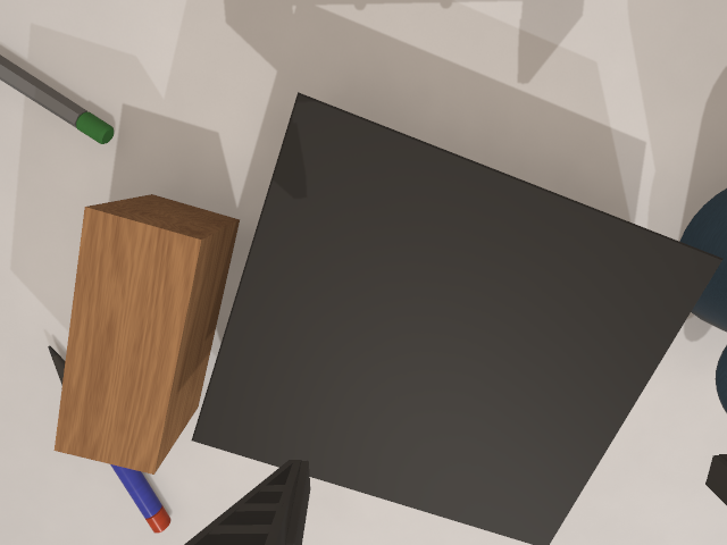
**Question:** Give the depth of point (717, 133) relative to the camera. Measure in inches.
**Answer:** The range from the camera to point (717, 133) is 8.0 inches.

**Question:** Are the camera and the box located at (440, 327) more than 5 inches apart? Return a boolean.
**Answer:** True

**Question:** quick q: the block located at (141, 327) under 4 inches from the cam? Return a boolean.
**Answer:** False

**Question:** How far from the camera would you say point (715, 84) is, in inches?
**Answer:** The distance between the camera and point (715, 84) comes out to 7.8 inches.

